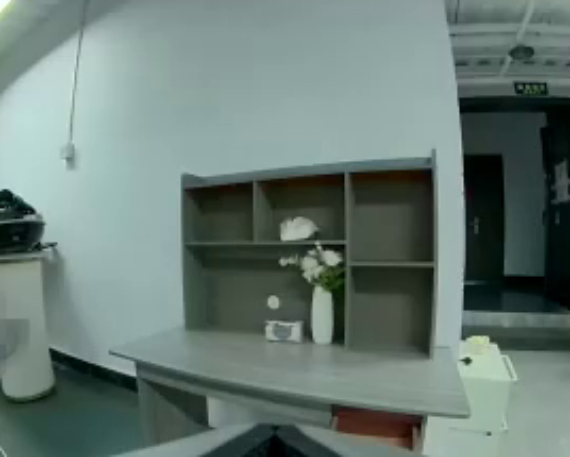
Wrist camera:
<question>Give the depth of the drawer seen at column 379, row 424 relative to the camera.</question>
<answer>25.1 in.</answer>
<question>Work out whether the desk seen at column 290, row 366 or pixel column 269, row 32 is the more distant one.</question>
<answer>Pixel column 269, row 32.</answer>
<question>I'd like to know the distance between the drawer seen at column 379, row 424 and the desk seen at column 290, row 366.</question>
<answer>10.8 in.</answer>
